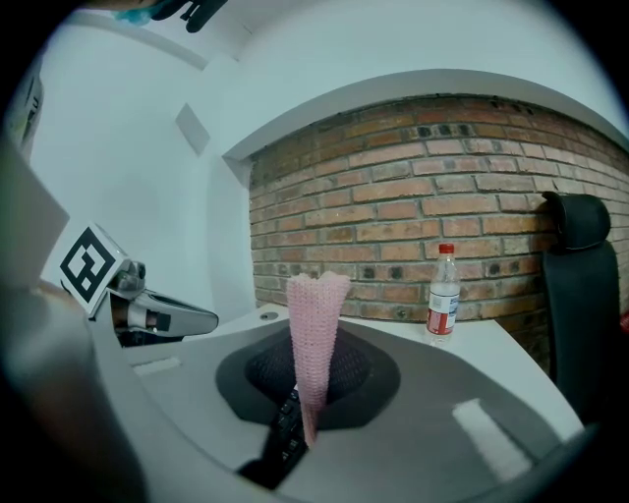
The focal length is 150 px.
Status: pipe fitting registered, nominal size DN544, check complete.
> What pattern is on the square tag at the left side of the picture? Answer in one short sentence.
It has a blocky black-and-white pattern like a fiducial marker.
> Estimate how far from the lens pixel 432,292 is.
about 10.1 inches
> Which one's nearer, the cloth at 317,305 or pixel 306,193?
the cloth at 317,305
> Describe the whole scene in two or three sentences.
A fisheye view shows a grey and white tabletop with a pink textured cloth held up in the middle, in front of a dark base. A clear bottle with a red cap stands near a brick wall, and a black chair is on the right. On the left are white walls and a device with a black-and-white square marker.
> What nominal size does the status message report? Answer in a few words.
DN544
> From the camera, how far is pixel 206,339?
about 12.5 inches
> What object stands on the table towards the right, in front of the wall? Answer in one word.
Bottle
